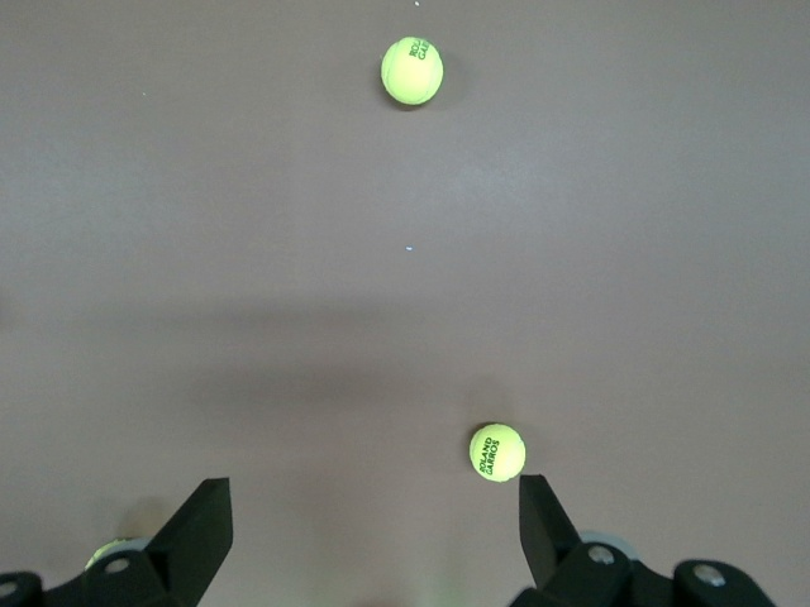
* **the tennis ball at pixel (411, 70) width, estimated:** 6.6 cm
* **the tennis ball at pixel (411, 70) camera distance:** 51.7 cm
